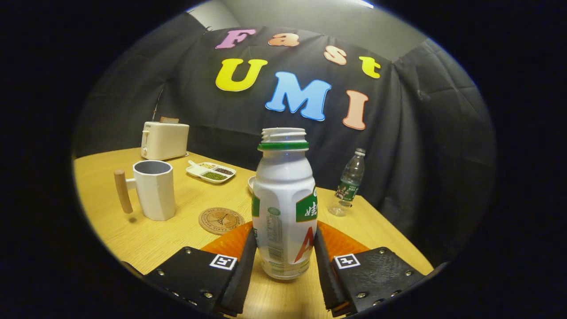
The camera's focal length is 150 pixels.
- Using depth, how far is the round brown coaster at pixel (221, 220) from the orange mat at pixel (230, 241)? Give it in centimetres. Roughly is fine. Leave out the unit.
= 19
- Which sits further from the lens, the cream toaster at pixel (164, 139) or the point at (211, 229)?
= cream toaster at pixel (164, 139)
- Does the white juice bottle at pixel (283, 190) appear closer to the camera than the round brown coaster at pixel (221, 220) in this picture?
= Yes
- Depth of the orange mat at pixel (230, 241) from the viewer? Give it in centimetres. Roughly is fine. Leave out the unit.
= 9
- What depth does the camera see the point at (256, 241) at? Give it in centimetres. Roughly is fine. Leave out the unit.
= 11
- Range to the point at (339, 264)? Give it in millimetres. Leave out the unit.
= 60
